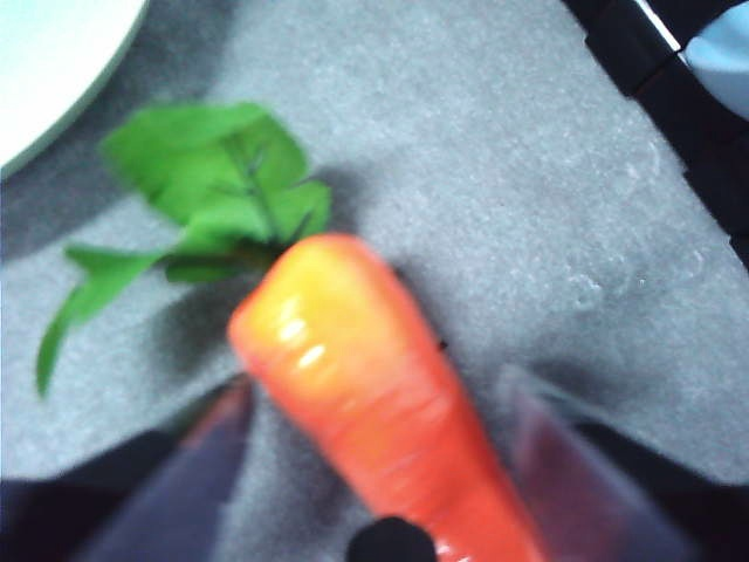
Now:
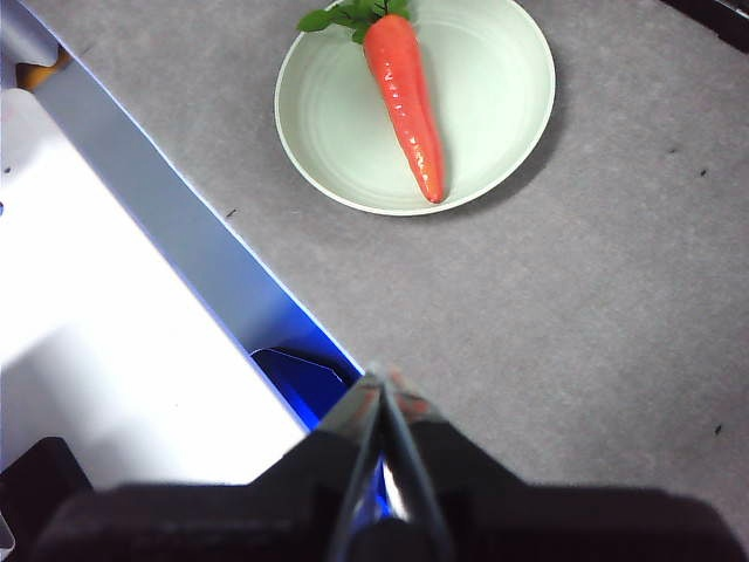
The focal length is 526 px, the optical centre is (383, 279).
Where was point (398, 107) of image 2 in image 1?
out of view
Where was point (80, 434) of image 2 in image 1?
out of view
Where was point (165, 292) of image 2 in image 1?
out of view
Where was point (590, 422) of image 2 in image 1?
out of view
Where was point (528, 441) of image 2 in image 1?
out of view
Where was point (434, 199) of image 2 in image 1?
out of view
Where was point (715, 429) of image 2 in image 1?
out of view
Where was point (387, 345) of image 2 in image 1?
out of view
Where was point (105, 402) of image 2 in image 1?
out of view
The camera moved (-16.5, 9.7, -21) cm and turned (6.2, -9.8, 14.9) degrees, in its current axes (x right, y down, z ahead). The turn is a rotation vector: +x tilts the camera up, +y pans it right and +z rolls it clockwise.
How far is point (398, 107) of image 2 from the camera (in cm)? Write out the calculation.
In image 1: out of view, so can't triangulate
Estimated depth ≈ 37.1 cm
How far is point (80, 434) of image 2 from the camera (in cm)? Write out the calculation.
In image 1: out of view, so can't triangulate
Estimated depth ≈ 35.7 cm
